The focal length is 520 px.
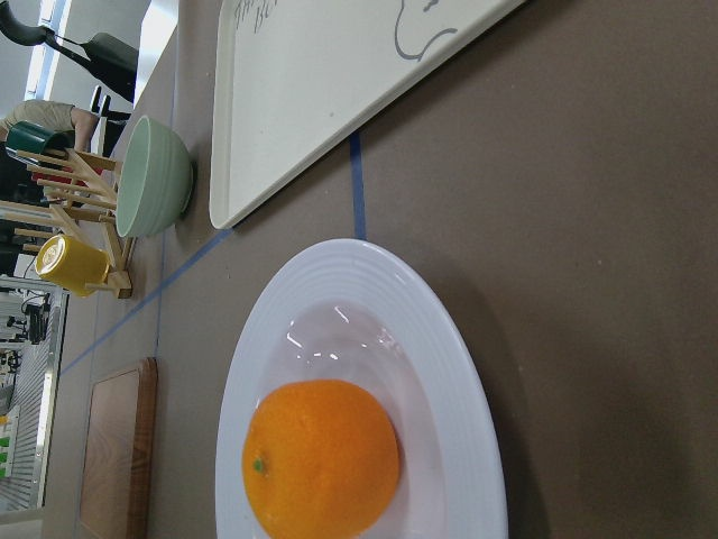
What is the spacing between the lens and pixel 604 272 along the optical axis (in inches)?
6.83

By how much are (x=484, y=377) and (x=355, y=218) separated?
0.129 metres

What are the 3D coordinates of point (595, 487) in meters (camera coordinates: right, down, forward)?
(0.076, 0.071, 0.166)

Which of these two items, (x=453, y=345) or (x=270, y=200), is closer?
(x=453, y=345)

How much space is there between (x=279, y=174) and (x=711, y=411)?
1.012 ft

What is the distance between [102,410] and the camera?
0.712 metres

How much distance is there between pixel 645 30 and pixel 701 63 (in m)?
0.025

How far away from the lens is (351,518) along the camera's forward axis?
203 millimetres

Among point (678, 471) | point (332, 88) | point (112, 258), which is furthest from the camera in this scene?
point (112, 258)

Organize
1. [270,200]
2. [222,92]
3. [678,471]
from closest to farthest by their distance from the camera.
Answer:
[678,471], [270,200], [222,92]

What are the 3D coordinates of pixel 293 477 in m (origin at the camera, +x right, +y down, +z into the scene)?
(-0.026, 0.082, 0.202)

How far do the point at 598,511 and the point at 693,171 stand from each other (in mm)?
109

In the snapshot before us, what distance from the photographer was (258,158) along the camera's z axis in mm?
423

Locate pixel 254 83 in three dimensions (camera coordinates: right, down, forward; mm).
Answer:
(-93, -162, 455)

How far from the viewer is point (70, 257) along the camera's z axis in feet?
2.328

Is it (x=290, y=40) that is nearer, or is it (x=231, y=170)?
(x=290, y=40)

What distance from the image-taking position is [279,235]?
377 millimetres

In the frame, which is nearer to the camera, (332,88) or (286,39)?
(332,88)

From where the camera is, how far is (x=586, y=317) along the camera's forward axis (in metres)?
0.177

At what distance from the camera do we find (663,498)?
0.149 meters

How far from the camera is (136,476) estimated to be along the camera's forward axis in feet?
1.804

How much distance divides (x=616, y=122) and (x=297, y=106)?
249 mm

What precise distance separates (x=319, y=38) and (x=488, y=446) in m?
0.309
